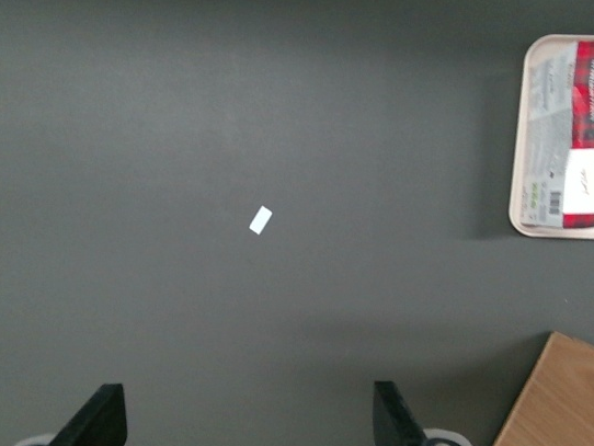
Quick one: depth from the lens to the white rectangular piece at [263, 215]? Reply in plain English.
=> Approximately 60.7 cm.
